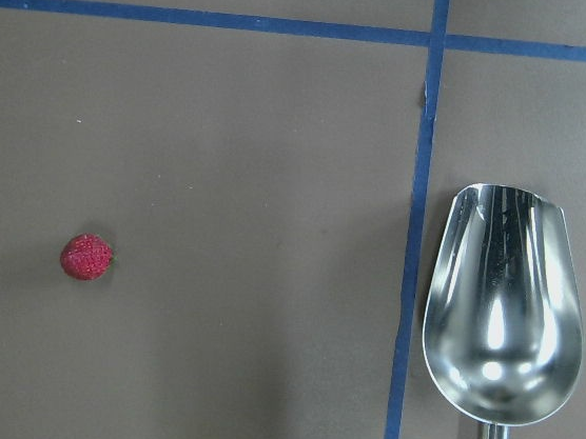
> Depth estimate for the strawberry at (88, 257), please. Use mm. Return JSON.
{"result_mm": 322}
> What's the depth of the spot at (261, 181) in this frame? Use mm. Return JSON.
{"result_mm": 336}
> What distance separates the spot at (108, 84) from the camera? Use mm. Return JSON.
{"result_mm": 339}
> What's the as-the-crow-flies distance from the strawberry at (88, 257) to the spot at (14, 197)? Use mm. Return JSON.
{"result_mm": 79}
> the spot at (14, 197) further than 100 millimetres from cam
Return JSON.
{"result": true}
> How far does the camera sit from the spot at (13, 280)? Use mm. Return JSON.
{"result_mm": 350}
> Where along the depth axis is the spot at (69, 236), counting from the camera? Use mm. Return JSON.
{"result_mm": 346}
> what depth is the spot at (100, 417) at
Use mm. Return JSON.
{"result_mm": 352}
